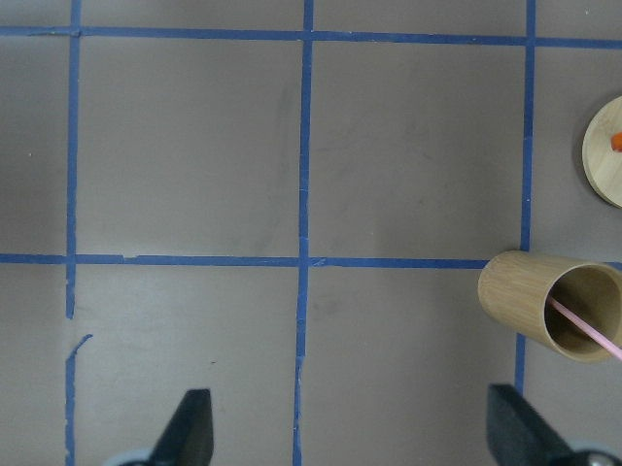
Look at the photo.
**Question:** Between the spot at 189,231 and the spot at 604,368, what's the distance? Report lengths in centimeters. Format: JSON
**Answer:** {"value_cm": 47}

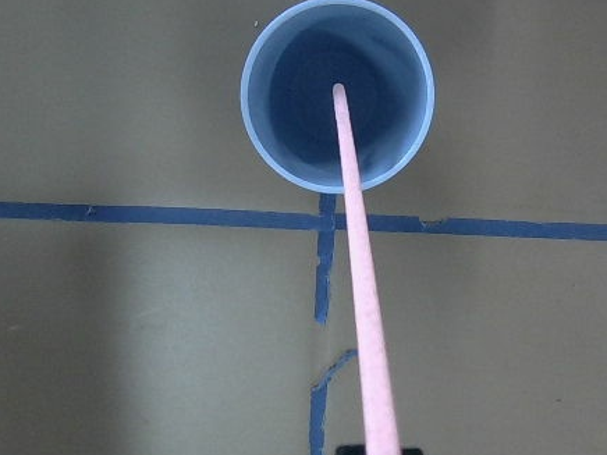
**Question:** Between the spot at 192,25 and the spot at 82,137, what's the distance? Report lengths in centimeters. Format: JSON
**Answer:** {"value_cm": 9}

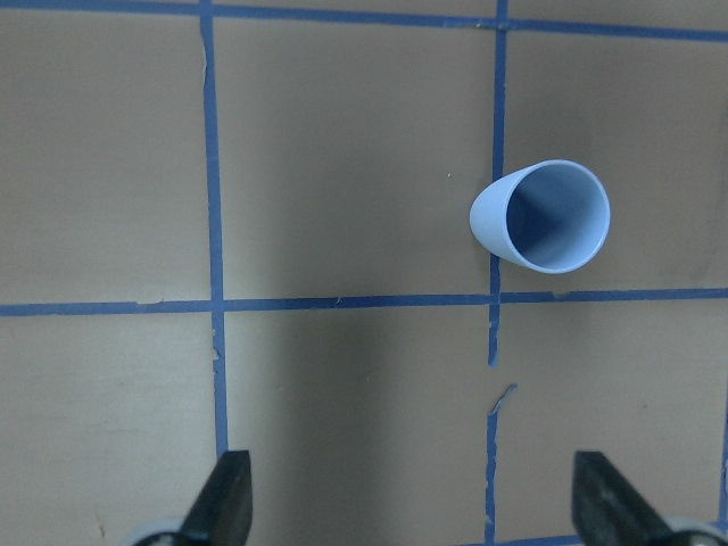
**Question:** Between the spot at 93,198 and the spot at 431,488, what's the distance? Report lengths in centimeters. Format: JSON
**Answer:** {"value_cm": 38}

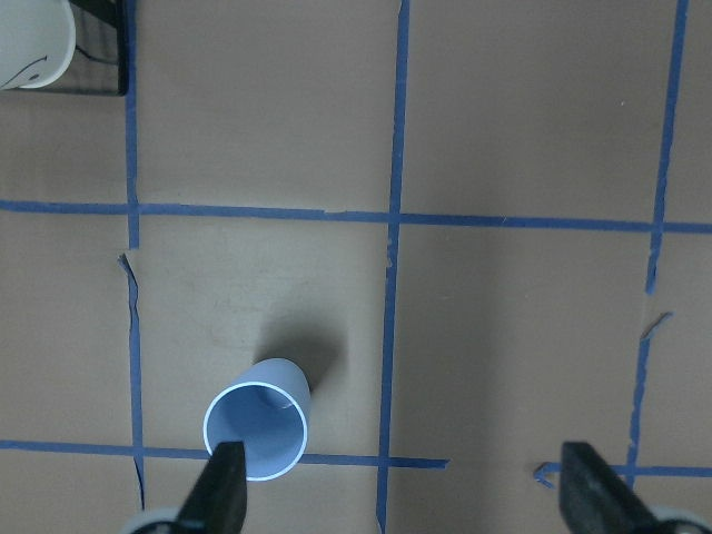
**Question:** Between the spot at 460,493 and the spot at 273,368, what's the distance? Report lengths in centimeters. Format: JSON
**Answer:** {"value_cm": 23}

